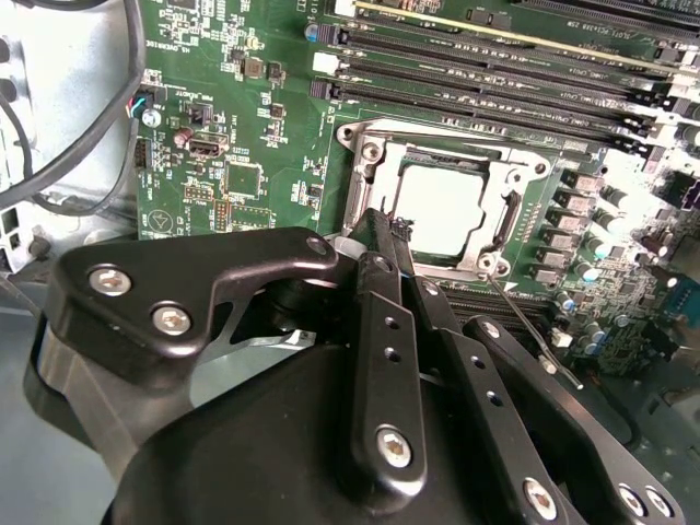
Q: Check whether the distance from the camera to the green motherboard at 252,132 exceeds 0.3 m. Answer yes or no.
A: no
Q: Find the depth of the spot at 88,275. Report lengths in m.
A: 0.072
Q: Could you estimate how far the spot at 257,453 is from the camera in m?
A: 0.062
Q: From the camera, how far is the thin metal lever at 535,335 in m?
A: 0.242
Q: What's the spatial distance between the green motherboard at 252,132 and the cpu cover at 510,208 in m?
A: 0.128
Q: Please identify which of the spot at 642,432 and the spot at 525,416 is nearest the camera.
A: spot at 525,416
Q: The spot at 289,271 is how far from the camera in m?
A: 0.104
